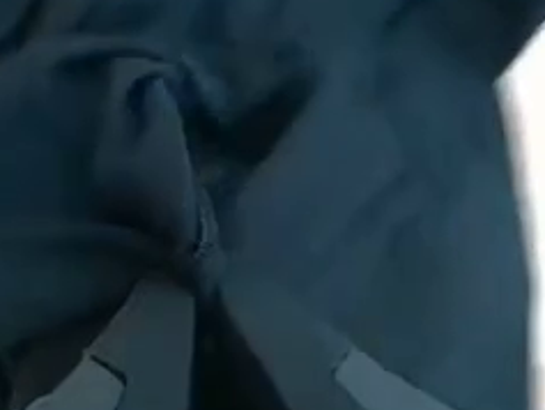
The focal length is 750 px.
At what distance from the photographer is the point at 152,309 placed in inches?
3.34

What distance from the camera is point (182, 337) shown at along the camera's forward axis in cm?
7.9

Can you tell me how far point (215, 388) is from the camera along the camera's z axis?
92 millimetres

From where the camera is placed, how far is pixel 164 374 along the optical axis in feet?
0.229

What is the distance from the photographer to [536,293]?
24.3 cm

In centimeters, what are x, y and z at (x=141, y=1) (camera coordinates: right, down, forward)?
(-3.0, -4.7, 16.6)

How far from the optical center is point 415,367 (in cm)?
19.1

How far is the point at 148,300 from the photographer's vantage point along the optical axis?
3.43 inches

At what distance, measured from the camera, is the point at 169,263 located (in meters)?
0.102

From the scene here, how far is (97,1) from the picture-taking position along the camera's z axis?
0.163 meters
